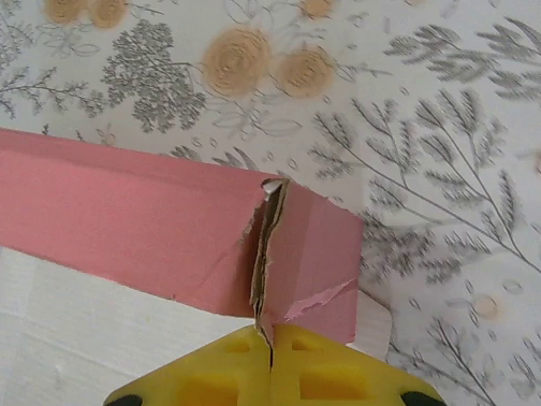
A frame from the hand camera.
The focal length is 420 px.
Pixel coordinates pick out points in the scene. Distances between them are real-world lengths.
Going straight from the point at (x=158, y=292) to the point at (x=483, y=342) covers 154 mm.
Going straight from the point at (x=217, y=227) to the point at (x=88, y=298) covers 200 mm.
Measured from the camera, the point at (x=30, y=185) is 93 mm away.
